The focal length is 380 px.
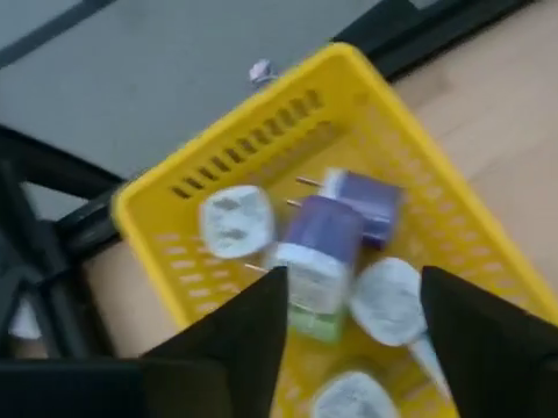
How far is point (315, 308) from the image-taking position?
0.135 meters

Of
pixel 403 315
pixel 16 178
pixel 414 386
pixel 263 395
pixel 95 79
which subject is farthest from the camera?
pixel 95 79

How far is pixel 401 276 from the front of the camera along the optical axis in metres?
0.133

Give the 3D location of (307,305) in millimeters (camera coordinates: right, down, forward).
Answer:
(11, 35, 135)

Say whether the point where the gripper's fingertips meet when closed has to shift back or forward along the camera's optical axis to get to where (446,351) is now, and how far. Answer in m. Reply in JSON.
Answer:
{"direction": "back", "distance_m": 0.022}

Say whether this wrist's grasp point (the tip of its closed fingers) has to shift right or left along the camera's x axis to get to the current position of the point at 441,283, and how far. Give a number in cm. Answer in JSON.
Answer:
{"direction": "right", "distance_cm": 1.8}

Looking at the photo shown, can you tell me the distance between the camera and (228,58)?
103.8 cm

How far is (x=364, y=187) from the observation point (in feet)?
0.485

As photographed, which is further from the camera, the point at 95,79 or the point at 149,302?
the point at 95,79

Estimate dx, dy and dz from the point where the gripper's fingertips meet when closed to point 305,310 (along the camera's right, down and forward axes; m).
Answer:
(-0.012, 0.017, 0.030)

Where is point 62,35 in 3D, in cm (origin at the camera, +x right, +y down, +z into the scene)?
(-64.7, -52.3, 120.5)

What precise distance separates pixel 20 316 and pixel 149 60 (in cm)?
105.7

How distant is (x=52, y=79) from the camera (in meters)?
1.181

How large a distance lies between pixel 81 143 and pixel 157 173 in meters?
1.102

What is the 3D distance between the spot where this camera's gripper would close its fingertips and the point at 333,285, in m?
0.020

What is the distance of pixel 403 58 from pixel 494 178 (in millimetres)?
73

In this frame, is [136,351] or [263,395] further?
[136,351]

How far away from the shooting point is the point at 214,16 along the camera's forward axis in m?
1.073

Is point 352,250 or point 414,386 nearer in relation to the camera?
point 352,250

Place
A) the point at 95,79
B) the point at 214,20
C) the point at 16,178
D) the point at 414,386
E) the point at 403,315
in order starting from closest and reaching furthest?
the point at 403,315 < the point at 414,386 < the point at 16,178 < the point at 214,20 < the point at 95,79

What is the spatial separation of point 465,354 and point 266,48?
1.036 metres

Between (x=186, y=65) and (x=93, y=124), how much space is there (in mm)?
312

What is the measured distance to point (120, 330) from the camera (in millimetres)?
199

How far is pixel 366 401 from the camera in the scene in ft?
0.449

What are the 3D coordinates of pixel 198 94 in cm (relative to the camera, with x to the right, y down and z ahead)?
(-21.3, -30.7, 104.3)

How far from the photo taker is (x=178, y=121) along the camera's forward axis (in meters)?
1.044

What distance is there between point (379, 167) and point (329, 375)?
98 mm
